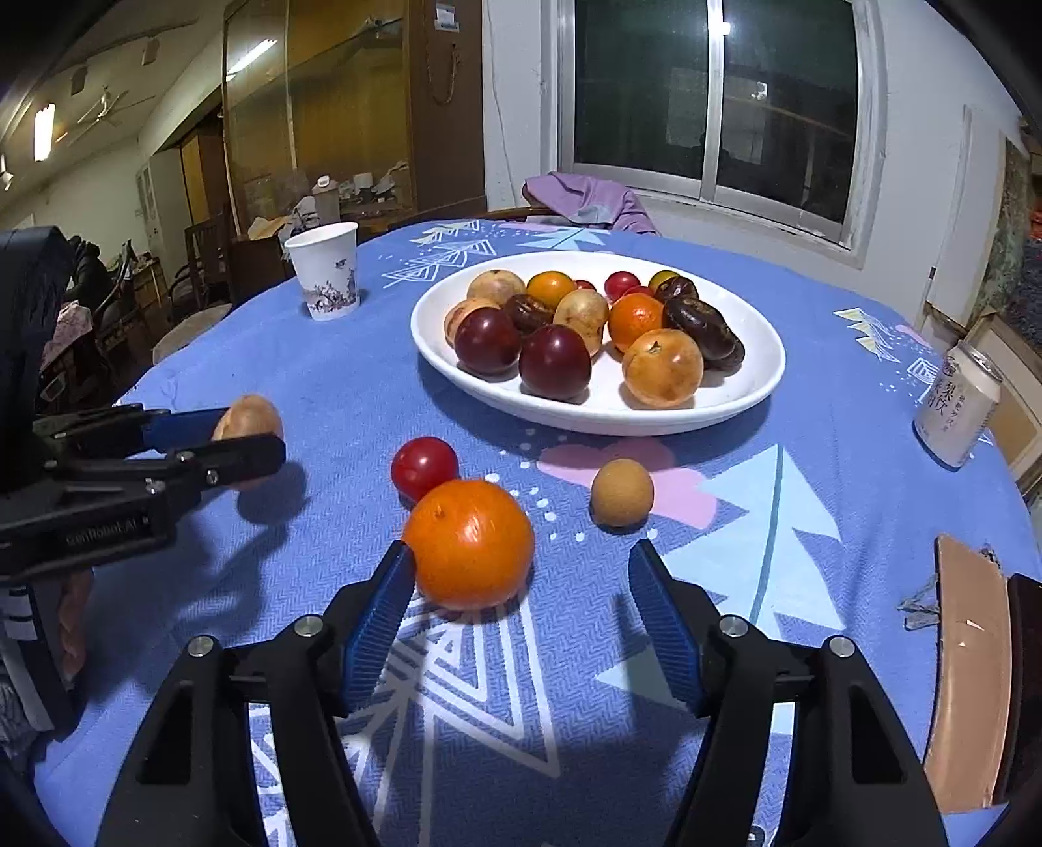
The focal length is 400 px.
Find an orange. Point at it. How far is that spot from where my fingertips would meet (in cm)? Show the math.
Where the fingertips would meet: pixel (526, 555), depth ≈ 12.9 cm
Orange: pixel (471, 545), depth ≈ 12.0 cm
Ahead = object depth − fingertip depth = 12.0 − 12.9 = -0.9 cm
Right of the fingertips ≈ -1.7 cm
Down from the fingertips ≈ -0.6 cm
Straight-line distance = √(ahead² + right² + down²) = √((-0.9)² + (-1.7)² + (-0.6)²) = 2.0 cm
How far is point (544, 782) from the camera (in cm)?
9.4
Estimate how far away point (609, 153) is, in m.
1.175
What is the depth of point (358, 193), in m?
1.291
